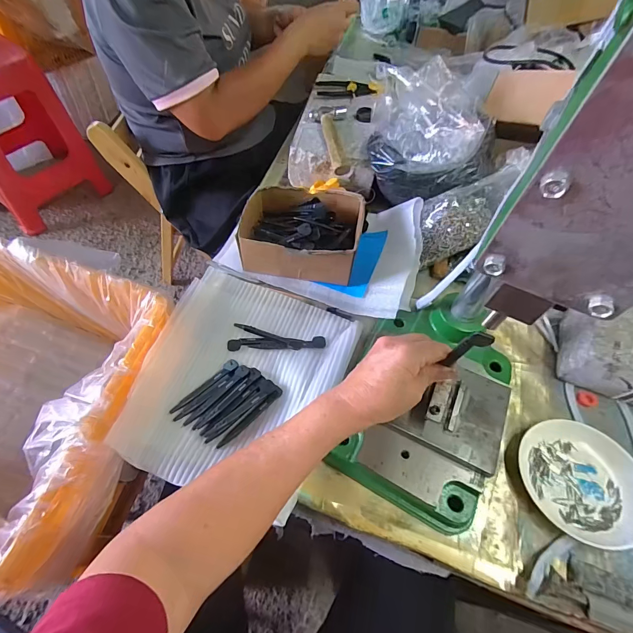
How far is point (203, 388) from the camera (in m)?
0.45
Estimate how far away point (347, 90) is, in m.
0.64
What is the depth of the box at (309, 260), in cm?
54.2
